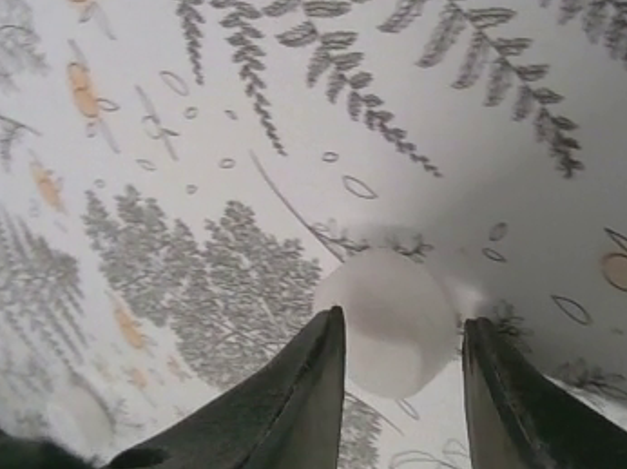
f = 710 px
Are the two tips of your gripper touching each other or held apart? Held apart
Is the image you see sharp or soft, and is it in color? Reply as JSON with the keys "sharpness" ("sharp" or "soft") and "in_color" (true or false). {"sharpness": "soft", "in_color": true}
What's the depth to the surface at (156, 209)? 219 mm or so.
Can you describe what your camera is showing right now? Two dark gripper fingers are positioned by a round, whitish object on a pale surface printed with grey fern and leaf designs and small orange shapes.
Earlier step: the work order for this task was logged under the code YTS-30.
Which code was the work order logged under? YTS-30
